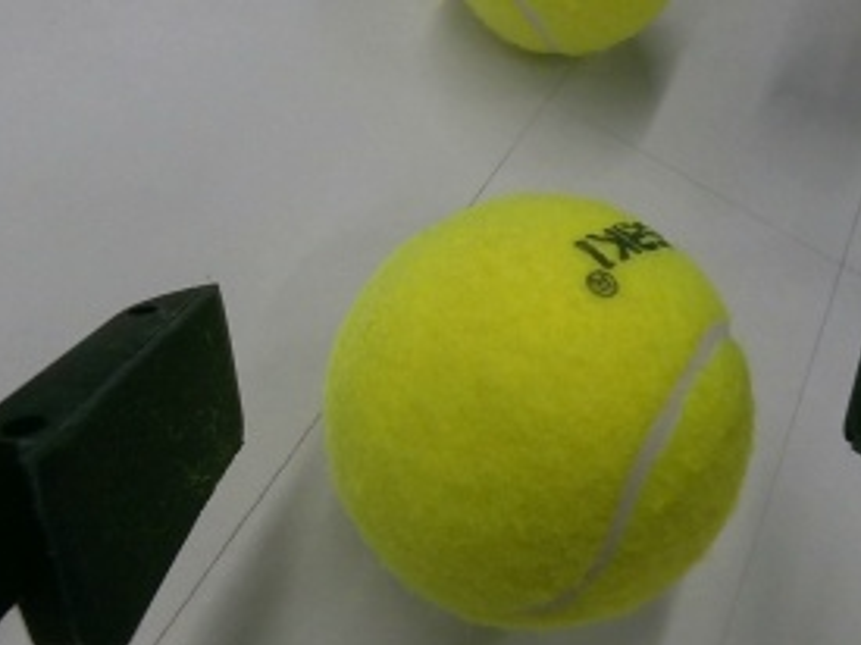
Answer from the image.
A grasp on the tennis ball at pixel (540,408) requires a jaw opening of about 5.8 centimeters.
